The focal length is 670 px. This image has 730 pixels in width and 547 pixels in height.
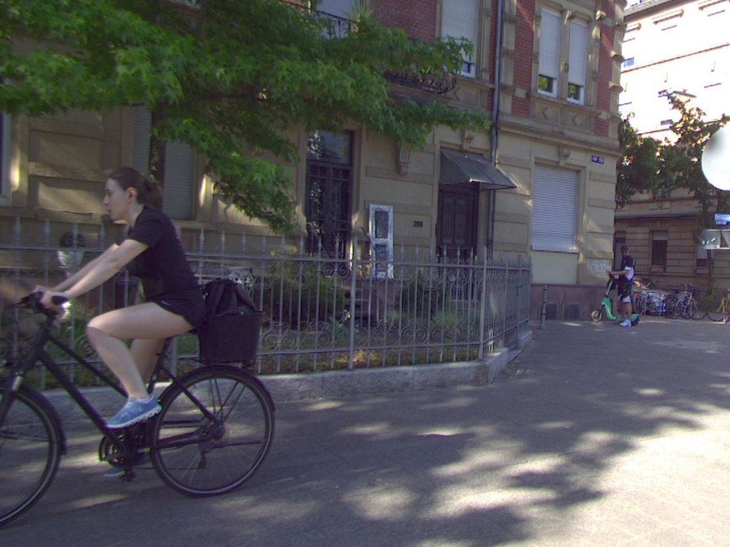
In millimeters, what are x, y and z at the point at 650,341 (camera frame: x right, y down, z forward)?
(5223, 1193, 11735)

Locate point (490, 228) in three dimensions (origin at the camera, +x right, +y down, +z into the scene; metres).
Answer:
(2.82, -0.96, 14.74)

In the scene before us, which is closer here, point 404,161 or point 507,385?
point 507,385

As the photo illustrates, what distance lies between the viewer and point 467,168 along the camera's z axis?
13592 millimetres

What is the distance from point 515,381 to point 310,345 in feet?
7.68

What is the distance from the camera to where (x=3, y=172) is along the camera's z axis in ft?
34.2

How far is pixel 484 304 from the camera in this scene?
284 inches

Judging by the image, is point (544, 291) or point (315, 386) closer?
point (315, 386)

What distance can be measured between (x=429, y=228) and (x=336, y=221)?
6.86ft

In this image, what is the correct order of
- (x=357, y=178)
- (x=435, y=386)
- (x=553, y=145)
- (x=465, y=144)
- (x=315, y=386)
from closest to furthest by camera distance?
(x=315, y=386) → (x=435, y=386) → (x=357, y=178) → (x=465, y=144) → (x=553, y=145)

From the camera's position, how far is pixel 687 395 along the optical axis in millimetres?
7029

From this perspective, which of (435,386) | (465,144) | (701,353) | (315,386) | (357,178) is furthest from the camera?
(465,144)

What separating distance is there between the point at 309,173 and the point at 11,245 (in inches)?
313

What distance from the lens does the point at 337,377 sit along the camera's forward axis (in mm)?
6304

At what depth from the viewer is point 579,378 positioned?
772 cm

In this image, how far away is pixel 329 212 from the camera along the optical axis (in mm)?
12914

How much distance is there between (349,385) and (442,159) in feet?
28.6

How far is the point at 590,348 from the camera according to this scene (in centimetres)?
1040

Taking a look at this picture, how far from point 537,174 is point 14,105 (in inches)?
455

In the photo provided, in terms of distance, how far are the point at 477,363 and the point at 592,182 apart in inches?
418

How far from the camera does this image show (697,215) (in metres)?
32.7

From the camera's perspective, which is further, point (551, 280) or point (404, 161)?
point (551, 280)

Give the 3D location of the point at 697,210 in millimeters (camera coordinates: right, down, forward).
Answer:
(16900, -3086, 32397)
